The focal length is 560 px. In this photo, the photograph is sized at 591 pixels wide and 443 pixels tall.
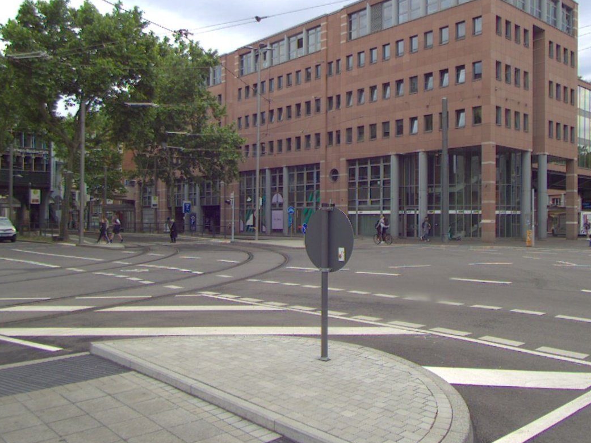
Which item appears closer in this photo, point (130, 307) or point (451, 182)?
point (130, 307)

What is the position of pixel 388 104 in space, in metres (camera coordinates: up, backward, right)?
(9.42, -46.62, 7.72)

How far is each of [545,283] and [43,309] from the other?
10.0 metres

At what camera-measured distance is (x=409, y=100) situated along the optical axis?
4505 cm

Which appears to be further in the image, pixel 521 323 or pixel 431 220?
pixel 431 220

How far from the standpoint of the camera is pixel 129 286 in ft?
37.0

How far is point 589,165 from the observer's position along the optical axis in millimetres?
66342

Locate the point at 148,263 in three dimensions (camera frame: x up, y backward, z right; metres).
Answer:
(-1.22, -16.84, -4.46)

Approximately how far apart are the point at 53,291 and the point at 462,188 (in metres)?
42.0

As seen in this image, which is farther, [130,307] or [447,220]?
[447,220]

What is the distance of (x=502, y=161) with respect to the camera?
147 feet

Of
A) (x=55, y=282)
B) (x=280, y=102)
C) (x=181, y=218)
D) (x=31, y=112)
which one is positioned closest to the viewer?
(x=55, y=282)

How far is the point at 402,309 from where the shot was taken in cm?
856

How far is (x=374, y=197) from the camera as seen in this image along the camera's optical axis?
48451 mm

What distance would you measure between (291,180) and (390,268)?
41.0 meters

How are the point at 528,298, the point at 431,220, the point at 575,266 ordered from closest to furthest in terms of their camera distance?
the point at 528,298 → the point at 575,266 → the point at 431,220

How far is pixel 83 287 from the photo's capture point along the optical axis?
11.1 meters

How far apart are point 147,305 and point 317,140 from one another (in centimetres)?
4482

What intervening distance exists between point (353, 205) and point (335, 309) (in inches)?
1640

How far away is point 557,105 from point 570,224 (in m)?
10.0

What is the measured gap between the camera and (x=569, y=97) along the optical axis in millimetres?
49477

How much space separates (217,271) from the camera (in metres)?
14.6

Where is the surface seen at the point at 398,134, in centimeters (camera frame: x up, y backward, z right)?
(686, -4587, 843)
